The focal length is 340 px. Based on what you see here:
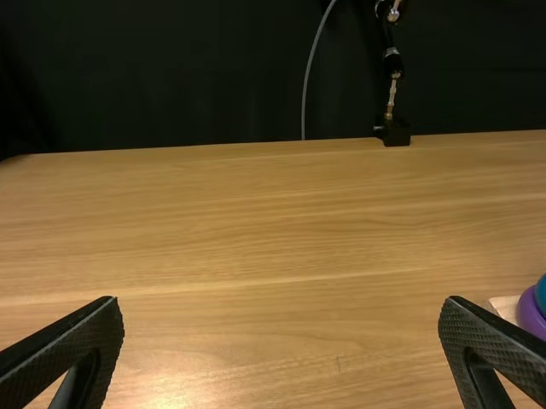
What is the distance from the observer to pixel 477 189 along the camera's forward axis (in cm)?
45.5

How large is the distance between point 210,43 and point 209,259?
0.436 metres

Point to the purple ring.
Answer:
(531, 313)

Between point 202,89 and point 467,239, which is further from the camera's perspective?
point 202,89

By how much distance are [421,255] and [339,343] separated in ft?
0.470

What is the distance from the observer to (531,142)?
0.596 metres

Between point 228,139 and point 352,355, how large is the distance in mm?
532

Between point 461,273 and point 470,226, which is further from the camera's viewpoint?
point 470,226

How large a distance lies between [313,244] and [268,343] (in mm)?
129

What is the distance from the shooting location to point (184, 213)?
1.360 feet

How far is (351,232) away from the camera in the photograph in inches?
14.85

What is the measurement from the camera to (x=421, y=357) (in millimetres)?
244

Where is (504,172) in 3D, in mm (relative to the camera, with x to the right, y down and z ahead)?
(343, -46, 496)

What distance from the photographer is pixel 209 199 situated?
0.442 m

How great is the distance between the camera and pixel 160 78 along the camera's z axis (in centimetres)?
62.3

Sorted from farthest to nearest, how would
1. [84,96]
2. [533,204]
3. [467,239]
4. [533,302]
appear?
[84,96], [533,204], [467,239], [533,302]

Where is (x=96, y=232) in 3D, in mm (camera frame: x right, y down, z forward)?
(-207, 34, 383)

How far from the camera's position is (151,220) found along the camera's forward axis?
1.321 feet
